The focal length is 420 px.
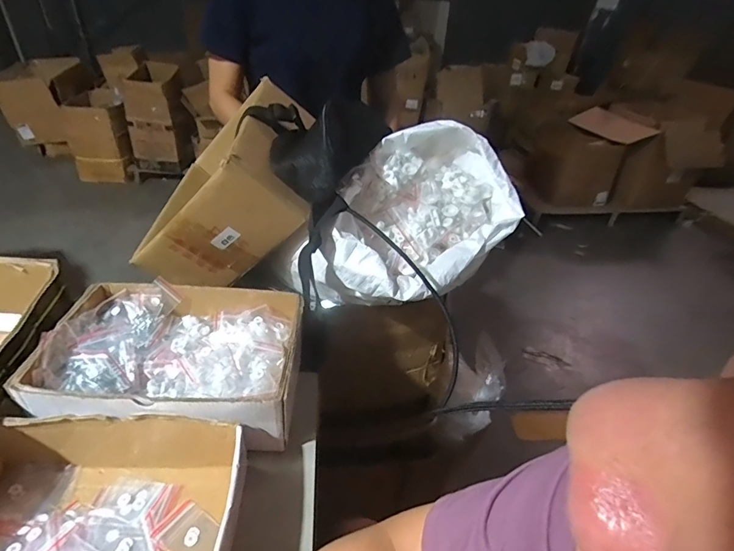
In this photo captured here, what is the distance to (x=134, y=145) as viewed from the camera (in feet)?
8.28

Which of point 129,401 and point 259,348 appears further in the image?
point 259,348

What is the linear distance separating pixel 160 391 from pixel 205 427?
0.08m

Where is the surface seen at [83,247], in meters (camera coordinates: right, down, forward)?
(-1.334, -0.131, 1.970)

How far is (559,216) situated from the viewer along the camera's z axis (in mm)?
2662

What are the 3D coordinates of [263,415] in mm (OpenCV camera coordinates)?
(-100, 136, 406)

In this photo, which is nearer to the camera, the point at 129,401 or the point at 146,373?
the point at 129,401

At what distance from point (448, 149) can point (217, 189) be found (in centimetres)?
35.3

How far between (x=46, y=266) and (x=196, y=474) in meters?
0.31

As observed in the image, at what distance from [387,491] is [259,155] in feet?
2.24

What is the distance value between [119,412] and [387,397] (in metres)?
0.43

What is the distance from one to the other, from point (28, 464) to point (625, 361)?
207.3 cm

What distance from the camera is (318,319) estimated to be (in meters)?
0.54

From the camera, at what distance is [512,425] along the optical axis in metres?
1.44

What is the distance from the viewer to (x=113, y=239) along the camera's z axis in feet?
6.61

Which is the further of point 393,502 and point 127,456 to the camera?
point 393,502

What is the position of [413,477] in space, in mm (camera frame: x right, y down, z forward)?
(93, 408, 844)

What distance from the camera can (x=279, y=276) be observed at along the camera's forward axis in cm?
67.4

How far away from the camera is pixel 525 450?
1.36m

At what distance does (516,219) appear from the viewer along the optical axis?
1.864 feet

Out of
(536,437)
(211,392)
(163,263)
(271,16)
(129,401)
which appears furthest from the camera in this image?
(536,437)

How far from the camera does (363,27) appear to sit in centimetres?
92.4

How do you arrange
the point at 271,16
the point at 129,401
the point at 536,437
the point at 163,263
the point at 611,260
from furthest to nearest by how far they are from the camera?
the point at 611,260 > the point at 536,437 > the point at 271,16 > the point at 163,263 > the point at 129,401
